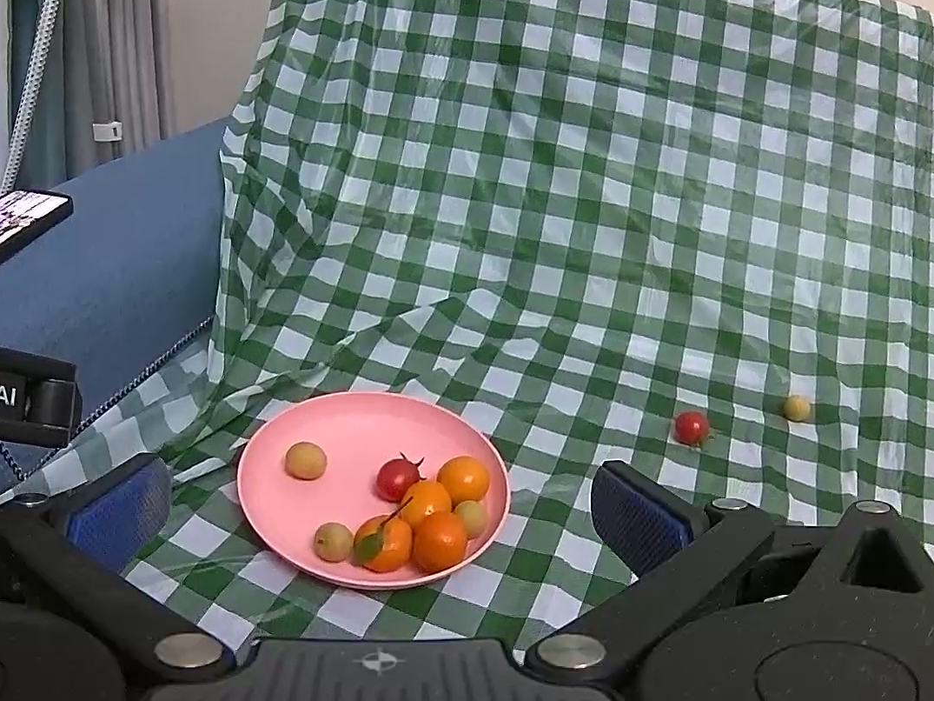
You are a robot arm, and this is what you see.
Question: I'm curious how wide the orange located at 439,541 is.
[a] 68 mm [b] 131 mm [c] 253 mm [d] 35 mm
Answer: d

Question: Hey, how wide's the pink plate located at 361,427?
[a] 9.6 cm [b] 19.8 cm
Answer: b

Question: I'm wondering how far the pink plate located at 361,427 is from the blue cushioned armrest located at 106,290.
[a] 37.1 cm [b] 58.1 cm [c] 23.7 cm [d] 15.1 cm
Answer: c

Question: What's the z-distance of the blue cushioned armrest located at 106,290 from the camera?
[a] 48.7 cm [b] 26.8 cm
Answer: a

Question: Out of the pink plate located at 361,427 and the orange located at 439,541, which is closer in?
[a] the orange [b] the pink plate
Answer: a

